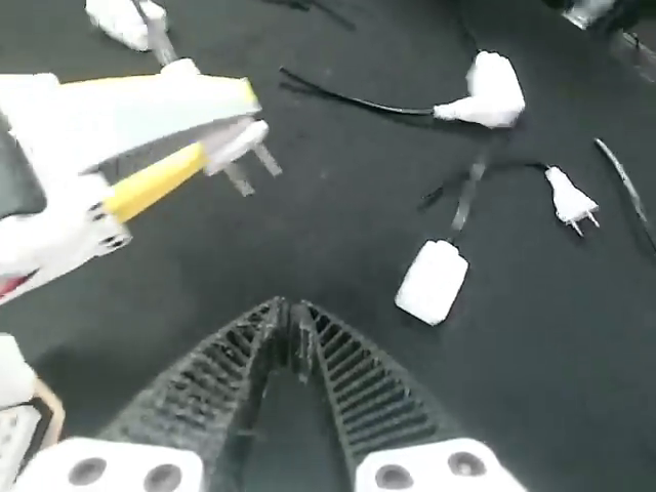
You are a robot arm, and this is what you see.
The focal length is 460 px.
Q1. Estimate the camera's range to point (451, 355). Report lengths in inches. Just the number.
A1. 12.4

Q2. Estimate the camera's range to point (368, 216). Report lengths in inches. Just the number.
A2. 13.4

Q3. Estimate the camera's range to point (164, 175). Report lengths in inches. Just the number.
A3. 6.3

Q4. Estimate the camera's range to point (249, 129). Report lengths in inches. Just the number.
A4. 6.3

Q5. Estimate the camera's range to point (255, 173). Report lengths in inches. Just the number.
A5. 13.5

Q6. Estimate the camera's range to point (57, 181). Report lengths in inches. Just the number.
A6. 4.7

